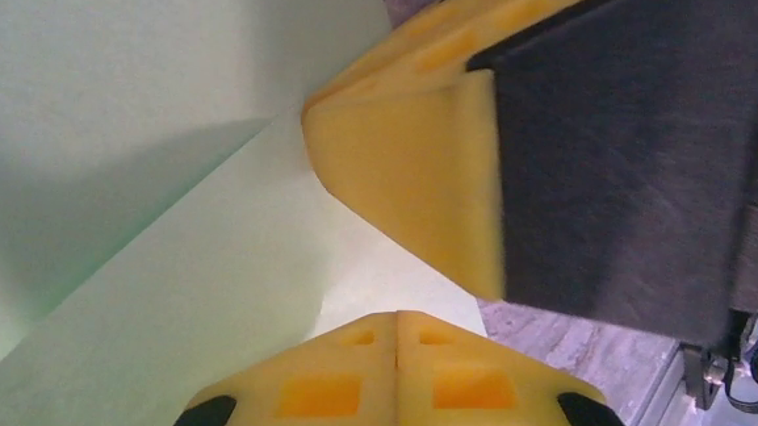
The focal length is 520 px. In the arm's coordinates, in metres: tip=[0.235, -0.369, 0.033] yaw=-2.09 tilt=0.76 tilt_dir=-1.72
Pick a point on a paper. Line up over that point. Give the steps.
Paper: pixel (227, 280)
Going straight down, the gripper lands at: (335, 305)
Gap right in the picture ≈ -0.024 m
Gap up in the picture ≈ 0.013 m
Picture right, in the arm's axes = (cos(yaw), sin(yaw)) = (cos(-2.09), sin(-2.09)) = (-0.496, -0.868)
Picture up, in the arm's axes = (-sin(yaw), cos(yaw)) = (0.868, -0.496)
Move = gap right × picture right + gap up × picture up = -0.024 × (-0.496, -0.868) + 0.013 × (0.868, -0.496) = (0.023, 0.014) m
New position = tip + move = (0.235, -0.369) + (0.023, 0.014) = (0.258, -0.355) m
Distance to move = √(0.023² + 0.014²) = 0.027 m
Lined up to begin with (within 0.02 m)? 0.027 ≥ 0.02, so no
